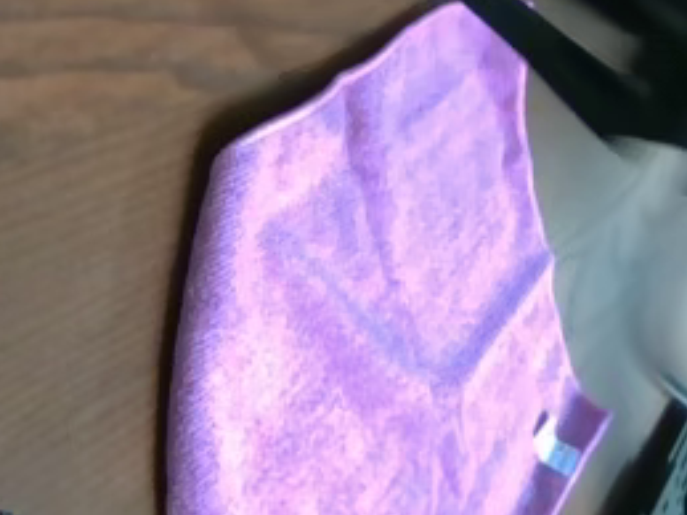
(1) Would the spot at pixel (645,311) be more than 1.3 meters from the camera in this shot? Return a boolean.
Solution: False
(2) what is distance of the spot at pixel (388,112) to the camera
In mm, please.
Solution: 380
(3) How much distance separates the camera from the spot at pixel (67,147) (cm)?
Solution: 25.1
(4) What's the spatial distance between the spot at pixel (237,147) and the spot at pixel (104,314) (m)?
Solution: 0.075
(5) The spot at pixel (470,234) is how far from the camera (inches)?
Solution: 17.6
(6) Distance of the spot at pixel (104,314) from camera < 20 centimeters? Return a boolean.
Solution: False
